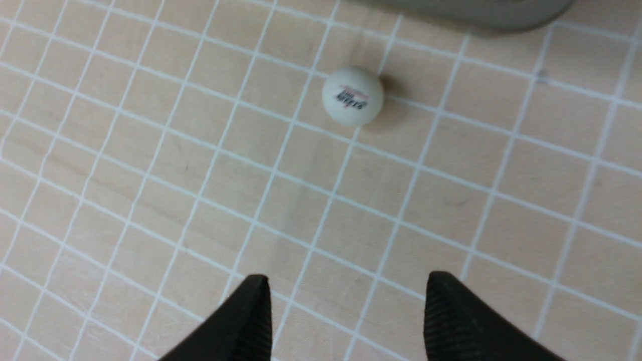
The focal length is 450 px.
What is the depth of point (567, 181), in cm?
27.6
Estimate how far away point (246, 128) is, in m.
0.337
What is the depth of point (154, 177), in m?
0.351
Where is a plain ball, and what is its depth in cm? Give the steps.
Location: (353, 88)
Endpoints: (322, 96), (383, 96)
Size in pixels = 383 - 322 = 61 px
Actual size ~ 3.9 cm
Distance = focal length * actual size / size in pixels = 450 * 3.9 / 61 = 28.8 cm
